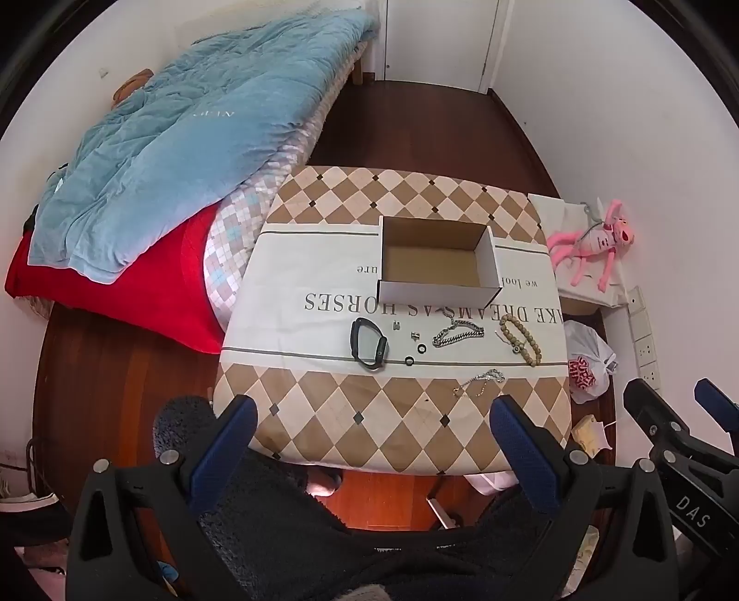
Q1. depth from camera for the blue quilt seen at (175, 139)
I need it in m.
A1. I'd estimate 0.373 metres.

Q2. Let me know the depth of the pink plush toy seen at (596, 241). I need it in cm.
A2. About 72.0 centimetres.

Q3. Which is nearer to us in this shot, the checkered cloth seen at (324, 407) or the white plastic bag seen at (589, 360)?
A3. The checkered cloth is closer.

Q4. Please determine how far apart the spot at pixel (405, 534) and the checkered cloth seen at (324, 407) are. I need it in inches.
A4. That's roughly 8.9 inches.

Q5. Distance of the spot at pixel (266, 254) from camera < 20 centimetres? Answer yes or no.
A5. no

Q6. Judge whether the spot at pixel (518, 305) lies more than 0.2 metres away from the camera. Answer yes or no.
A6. yes

